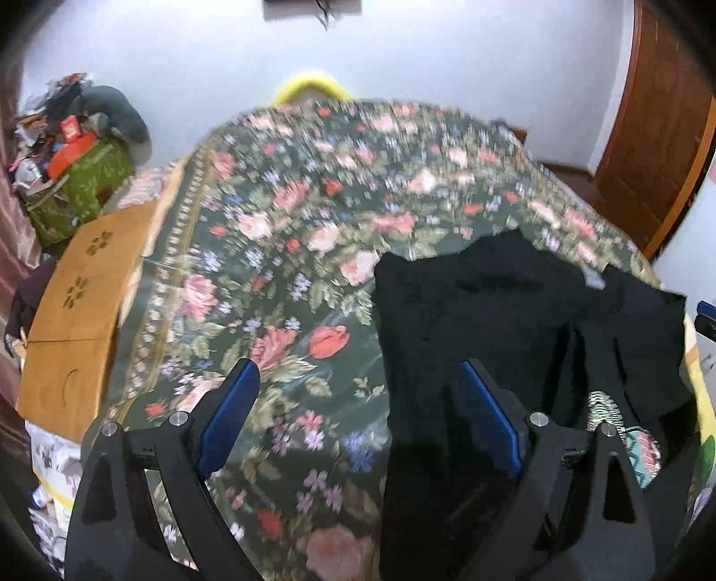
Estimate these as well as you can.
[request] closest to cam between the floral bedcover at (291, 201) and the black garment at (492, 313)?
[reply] black garment
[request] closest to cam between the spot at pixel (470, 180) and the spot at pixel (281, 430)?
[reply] spot at pixel (281, 430)
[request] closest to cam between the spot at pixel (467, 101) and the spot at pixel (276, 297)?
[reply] spot at pixel (276, 297)
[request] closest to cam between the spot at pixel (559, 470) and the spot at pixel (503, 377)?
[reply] spot at pixel (559, 470)
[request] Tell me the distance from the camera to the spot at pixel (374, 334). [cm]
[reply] 17.2
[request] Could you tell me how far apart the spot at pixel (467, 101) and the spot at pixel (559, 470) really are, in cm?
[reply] 160.2
